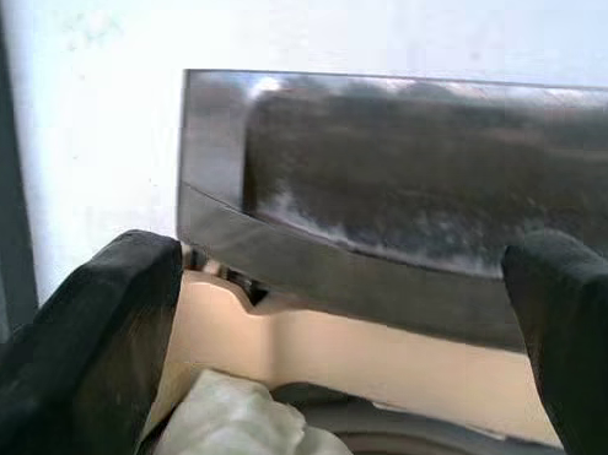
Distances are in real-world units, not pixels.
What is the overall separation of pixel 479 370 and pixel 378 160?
0.508 ft

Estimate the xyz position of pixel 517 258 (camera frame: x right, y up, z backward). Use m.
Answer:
(0.040, -0.006, -0.094)

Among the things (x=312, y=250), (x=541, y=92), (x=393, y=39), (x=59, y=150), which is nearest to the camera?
(x=541, y=92)

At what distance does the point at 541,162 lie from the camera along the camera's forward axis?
298 millimetres

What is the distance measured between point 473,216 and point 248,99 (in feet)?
0.559

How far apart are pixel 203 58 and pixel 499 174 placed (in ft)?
1.175

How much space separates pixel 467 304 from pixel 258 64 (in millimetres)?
342

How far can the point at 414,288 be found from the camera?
1.084ft

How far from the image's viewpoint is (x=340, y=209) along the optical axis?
0.342 meters

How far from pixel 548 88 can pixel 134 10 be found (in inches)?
17.32

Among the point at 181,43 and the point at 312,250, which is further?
the point at 181,43

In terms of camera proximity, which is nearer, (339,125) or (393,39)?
(339,125)

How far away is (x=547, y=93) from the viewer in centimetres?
29.7

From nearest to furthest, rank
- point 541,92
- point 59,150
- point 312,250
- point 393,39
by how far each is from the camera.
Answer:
point 541,92
point 312,250
point 393,39
point 59,150

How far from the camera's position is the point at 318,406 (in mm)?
393

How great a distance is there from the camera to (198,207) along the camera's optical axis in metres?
0.368

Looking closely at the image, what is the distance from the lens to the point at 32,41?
584mm

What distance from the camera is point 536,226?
0.304 metres

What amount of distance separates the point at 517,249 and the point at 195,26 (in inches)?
20.15

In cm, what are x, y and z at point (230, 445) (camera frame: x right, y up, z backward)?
(-4.7, -13.8, -31.8)

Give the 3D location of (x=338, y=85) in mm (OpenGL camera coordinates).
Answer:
(23, 96, -333)

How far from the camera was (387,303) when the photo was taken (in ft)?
1.109

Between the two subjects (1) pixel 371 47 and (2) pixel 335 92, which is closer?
(2) pixel 335 92
